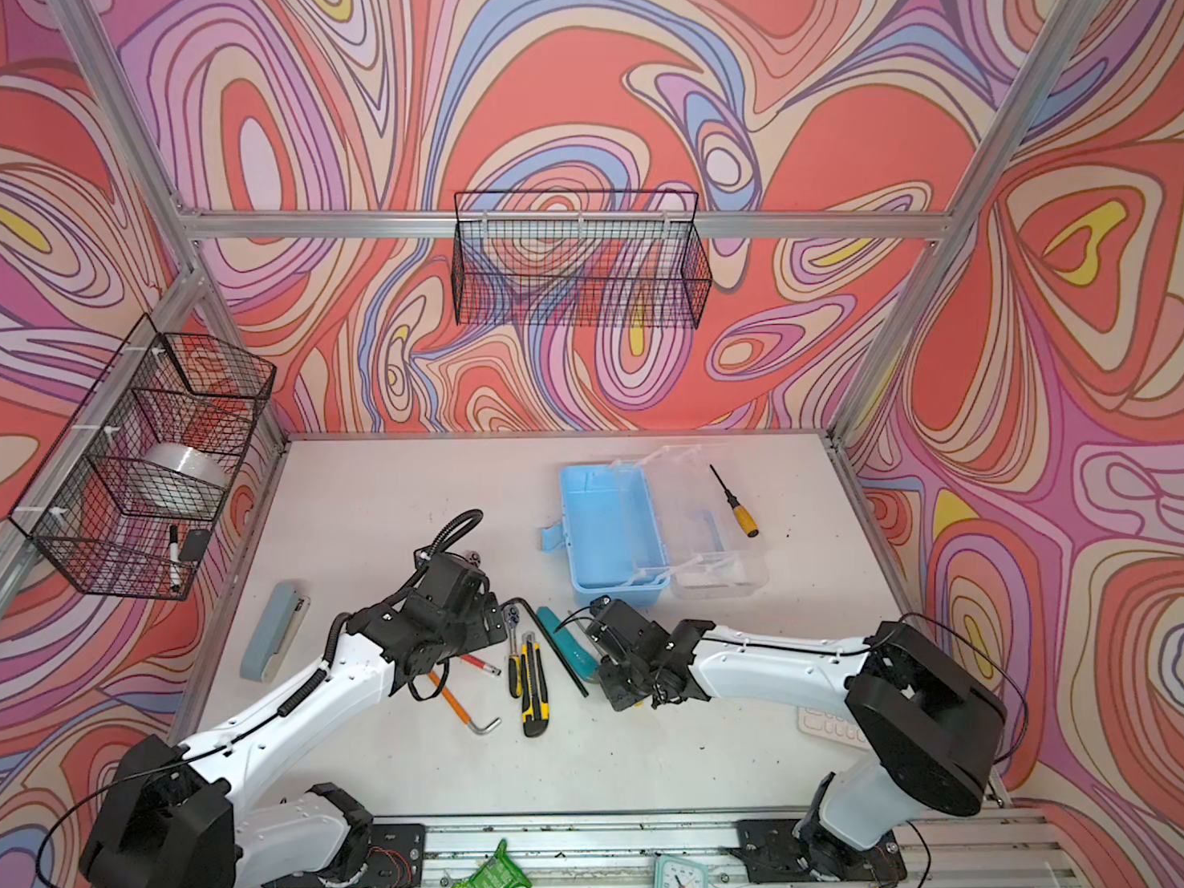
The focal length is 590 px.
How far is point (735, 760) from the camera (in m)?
0.832
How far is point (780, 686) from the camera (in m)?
0.548
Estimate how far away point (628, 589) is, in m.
0.923
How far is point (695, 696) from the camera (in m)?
0.644
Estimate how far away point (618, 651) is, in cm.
72.1
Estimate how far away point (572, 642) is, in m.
0.936
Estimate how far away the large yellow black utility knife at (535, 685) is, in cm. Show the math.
Actual span ≈ 15.2 cm
Endpoints: (535, 634), (535, 736)
Span in the image = 736 − 634 = 102 px
Depth = focal length × actual span / span in the image = 590 × 15.2 / 102 = 87.9 cm
